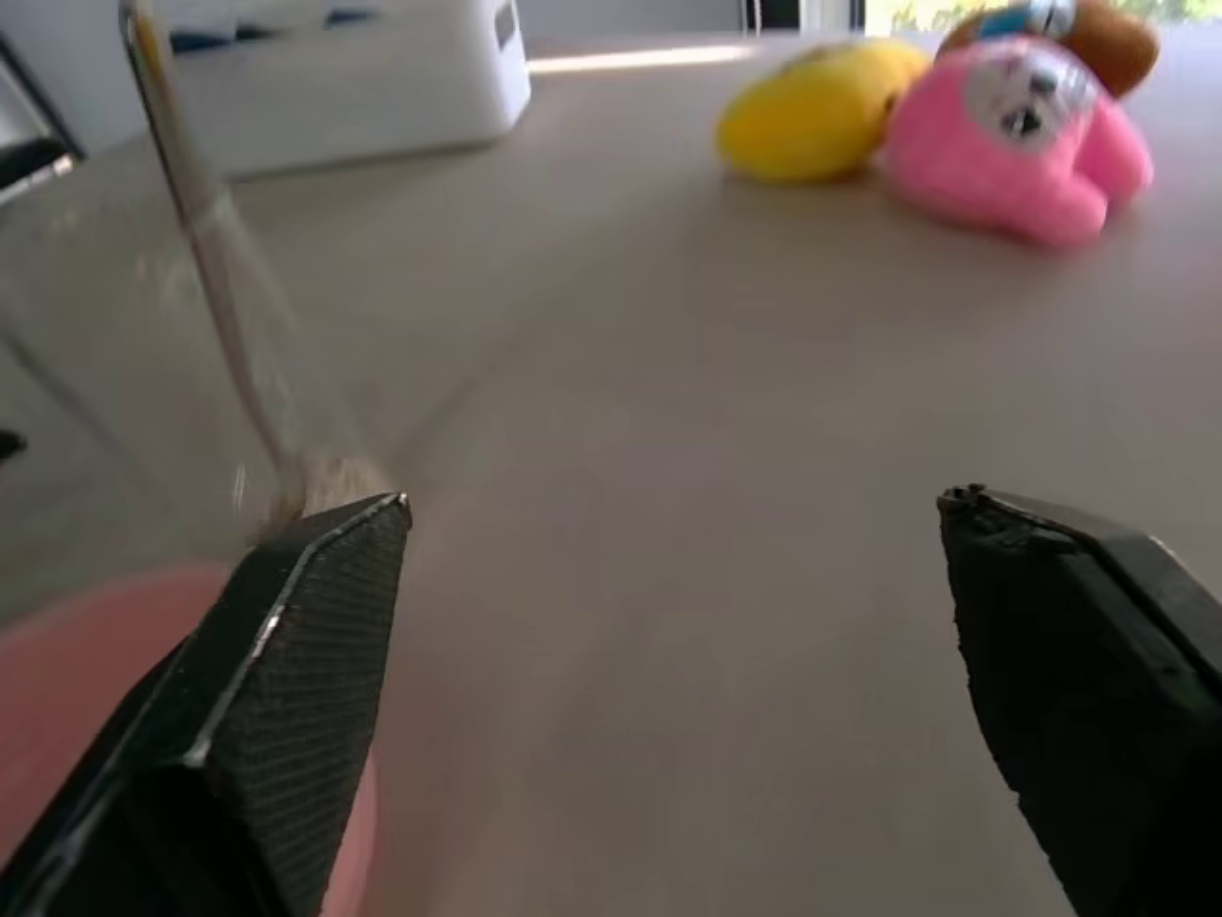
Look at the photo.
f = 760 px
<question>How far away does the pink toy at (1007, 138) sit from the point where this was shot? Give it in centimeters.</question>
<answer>around 25.9 cm</answer>
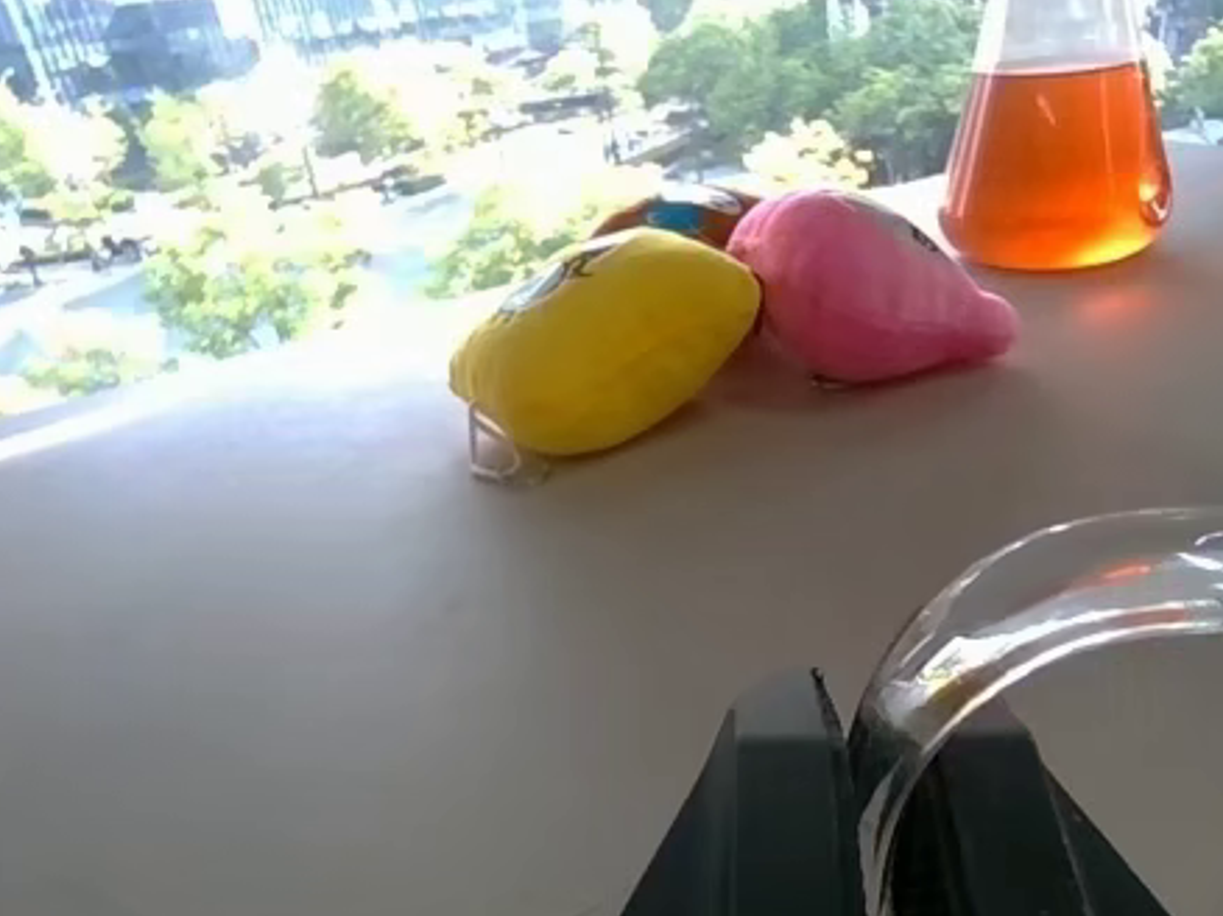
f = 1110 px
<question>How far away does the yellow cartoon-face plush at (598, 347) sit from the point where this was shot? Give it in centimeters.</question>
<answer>around 33.4 cm</answer>
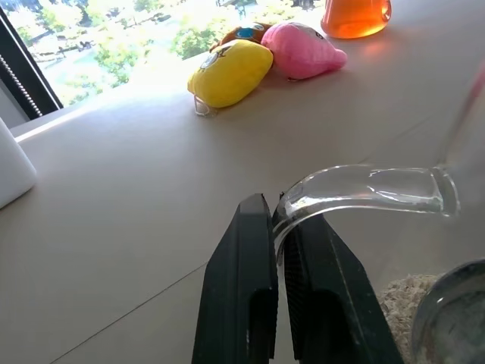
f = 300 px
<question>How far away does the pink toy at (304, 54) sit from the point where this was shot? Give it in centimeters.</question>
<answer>around 34.1 cm</answer>
